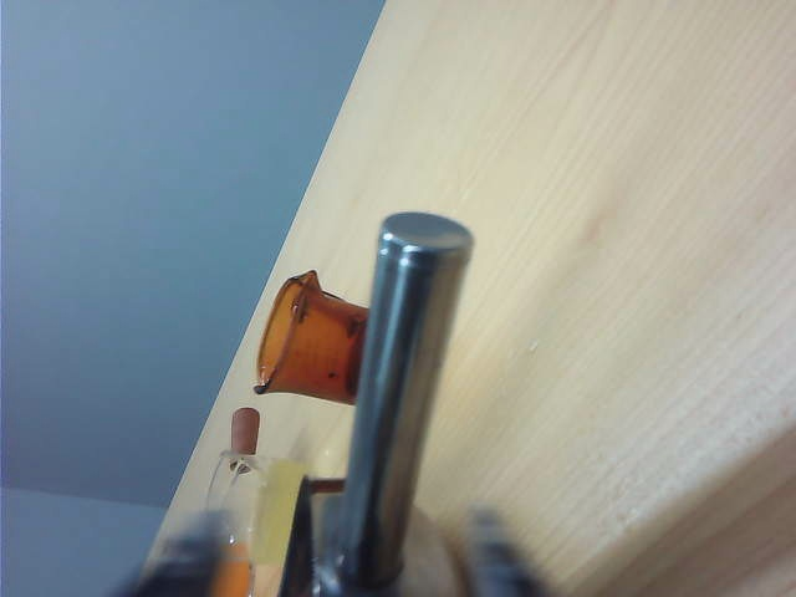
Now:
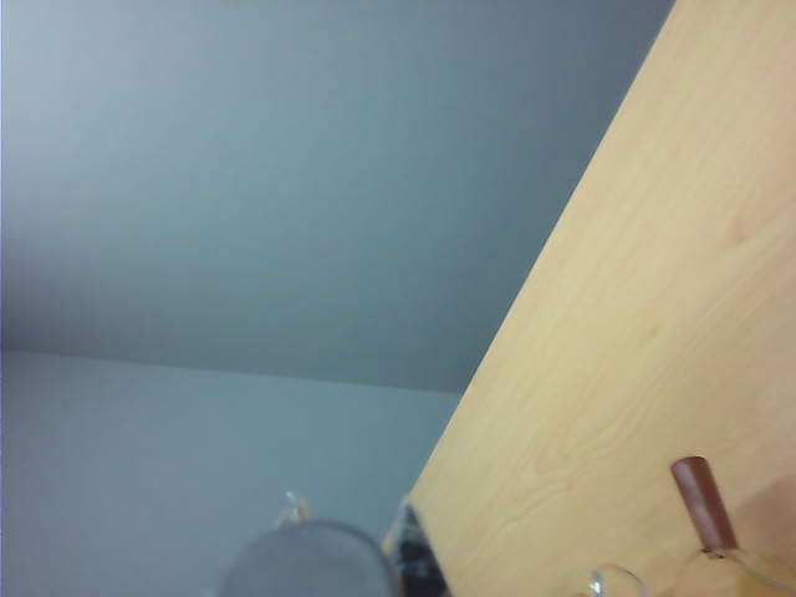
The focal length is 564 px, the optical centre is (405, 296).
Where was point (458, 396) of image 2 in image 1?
hidden
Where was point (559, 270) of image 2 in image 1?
[256, 325]
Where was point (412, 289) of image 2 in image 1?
[202, 394]
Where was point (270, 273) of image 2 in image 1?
[41, 363]
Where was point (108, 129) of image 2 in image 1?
out of view
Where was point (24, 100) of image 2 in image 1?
out of view
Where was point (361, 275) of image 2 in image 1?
[147, 375]
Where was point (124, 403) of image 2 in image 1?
out of view
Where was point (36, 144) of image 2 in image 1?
out of view
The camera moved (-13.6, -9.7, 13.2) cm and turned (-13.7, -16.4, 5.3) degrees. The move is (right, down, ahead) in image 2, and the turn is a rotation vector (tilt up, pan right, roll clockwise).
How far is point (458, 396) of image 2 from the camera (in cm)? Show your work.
Match in image 1: hidden, so can't triangulate
Depth ≈ 266.6 cm
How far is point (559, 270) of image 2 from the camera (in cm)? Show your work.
Match in image 1: (256, 325)
Lens distortion: small
With the camera's turn undone = (256, 325) rotated by (13.7, 16.4, -5.3) degrees = (417, 195)
Shift in x = 417 - 559 = -142 px
Pixels from centre = 417 - 405 = 12 px
Depth = (focal length * move right - pixels from centre * move ahead) / shift = (564 * (-13.6) - 12 * 13.2) / (-142) = (-7670.4 - 158.4) / (-142) = -7828.8 / (-142) = 55.1 cm
